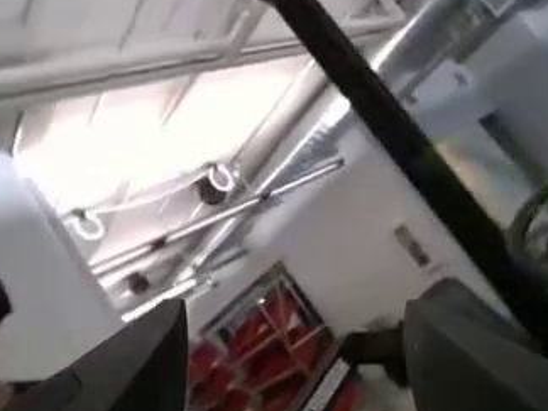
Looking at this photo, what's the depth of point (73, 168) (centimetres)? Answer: 348.8
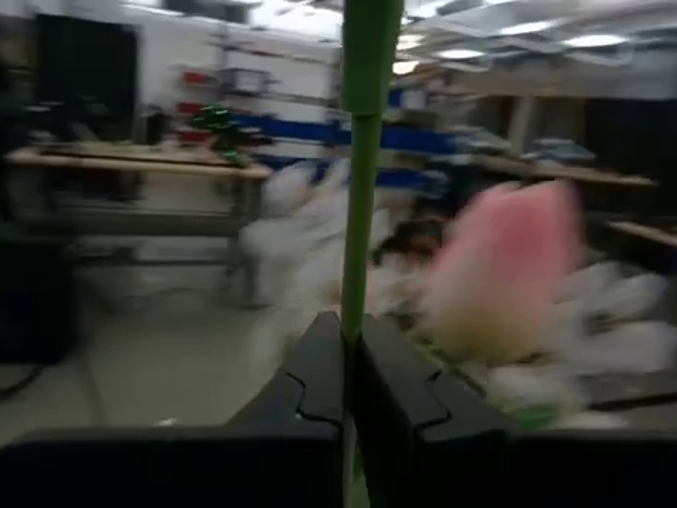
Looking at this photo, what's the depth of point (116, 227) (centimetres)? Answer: 225.1
